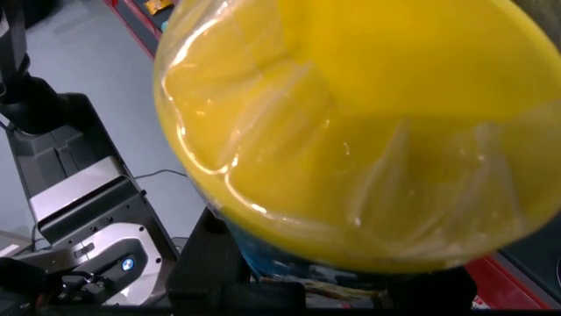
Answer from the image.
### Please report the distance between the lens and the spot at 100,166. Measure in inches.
19.3 inches

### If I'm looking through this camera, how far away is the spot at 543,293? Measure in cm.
21.5 centimetres

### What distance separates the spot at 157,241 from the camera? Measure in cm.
44.8 centimetres

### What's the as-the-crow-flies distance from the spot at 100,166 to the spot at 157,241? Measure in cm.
17.0 centimetres

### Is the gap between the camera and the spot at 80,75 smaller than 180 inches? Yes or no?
yes

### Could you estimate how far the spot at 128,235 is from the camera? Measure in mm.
446 millimetres

